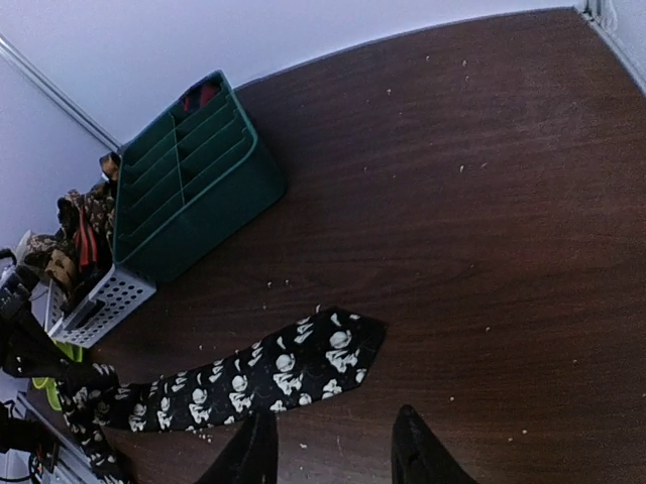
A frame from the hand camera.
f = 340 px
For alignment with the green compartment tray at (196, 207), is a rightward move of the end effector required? No.
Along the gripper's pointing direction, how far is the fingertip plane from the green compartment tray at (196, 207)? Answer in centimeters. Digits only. 26.9
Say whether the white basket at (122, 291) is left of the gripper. Yes.
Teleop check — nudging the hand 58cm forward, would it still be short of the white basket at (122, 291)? No.
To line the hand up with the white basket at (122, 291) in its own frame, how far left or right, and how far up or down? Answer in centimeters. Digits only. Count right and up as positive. [-27.4, -13.4]
